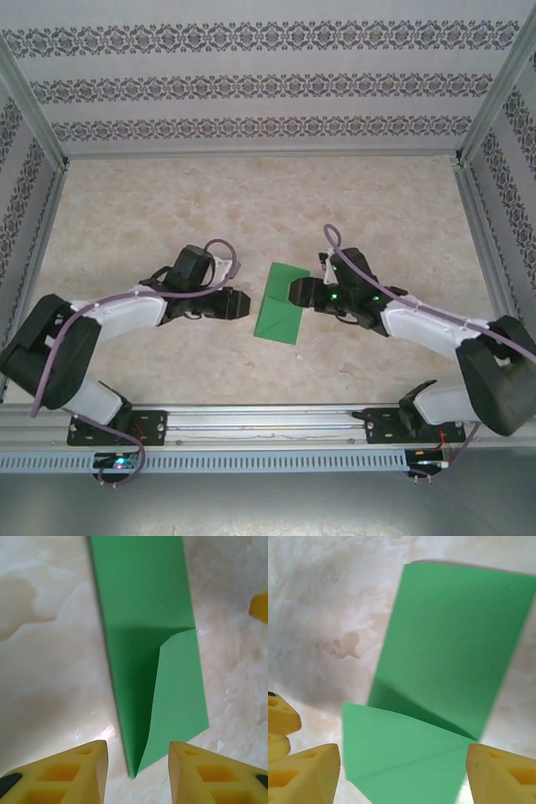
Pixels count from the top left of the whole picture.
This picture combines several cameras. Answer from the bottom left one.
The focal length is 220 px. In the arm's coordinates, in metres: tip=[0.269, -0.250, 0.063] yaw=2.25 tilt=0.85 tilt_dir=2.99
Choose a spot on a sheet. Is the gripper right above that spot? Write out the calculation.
Sheet: pixel (143, 619)
Where the gripper would land: (85, 733)
Gap right in the image ≈ 0.042 m
Gap up in the image ≈ 0.076 m
Image right, in the arm's axes = (cos(yaw), sin(yaw)) = (cos(2.25), sin(2.25)) = (-0.628, 0.778)
Image up, in the arm's axes = (-sin(yaw), cos(yaw)) = (-0.778, -0.628)
Move = gap right * image right + gap up * image up = 0.042 * (-0.628, 0.778) + 0.076 * (-0.778, -0.628) = (-0.086, -0.015) m
Goal = tip + move = (0.269, -0.250) + (-0.086, -0.015) = (0.183, -0.265) m
Length of the move = sqrt((-0.086)^2 + (-0.015)^2) = 0.087 m
Lined up (within 0.02 m)? 0.087 >= 0.02, so no
